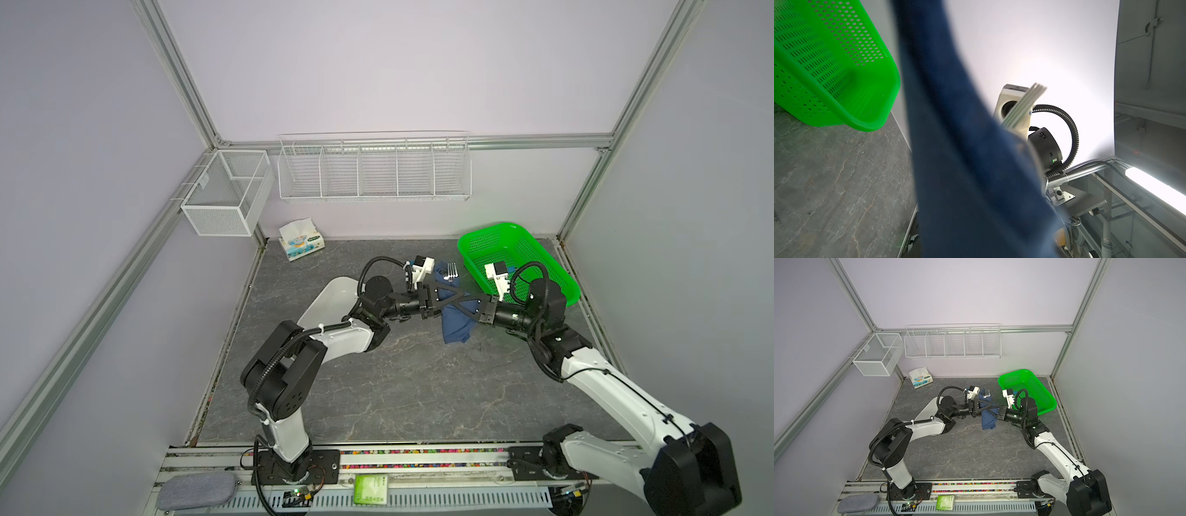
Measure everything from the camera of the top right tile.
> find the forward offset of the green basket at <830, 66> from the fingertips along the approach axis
Estimated 10.8 inches.
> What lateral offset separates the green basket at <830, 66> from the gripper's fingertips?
Best guess: 12.8 inches left.
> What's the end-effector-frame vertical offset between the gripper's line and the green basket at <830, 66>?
Shift 2.2 inches up to line up.
